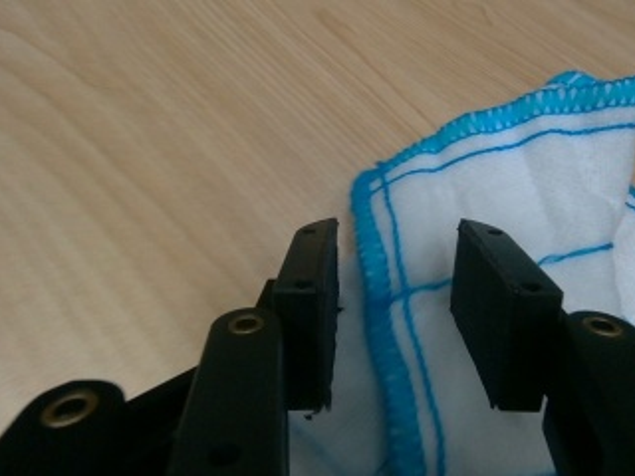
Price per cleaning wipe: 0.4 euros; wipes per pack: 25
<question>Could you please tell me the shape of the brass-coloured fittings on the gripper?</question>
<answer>They are round, like small rings.</answer>
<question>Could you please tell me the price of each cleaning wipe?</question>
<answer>Each cleaning wipe costs 0.4 euros.</answer>
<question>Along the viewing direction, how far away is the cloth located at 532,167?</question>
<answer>4.8 inches.</answer>
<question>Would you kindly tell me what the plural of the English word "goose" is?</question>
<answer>Geese</answer>
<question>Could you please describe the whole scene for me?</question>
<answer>A white cloth with blue stitched edges and thin blue lines lies on a light wood-grain surface. The black fingers of a gripper reach in from the bottom of the view, on either side of part of the cloth's edge.</answer>
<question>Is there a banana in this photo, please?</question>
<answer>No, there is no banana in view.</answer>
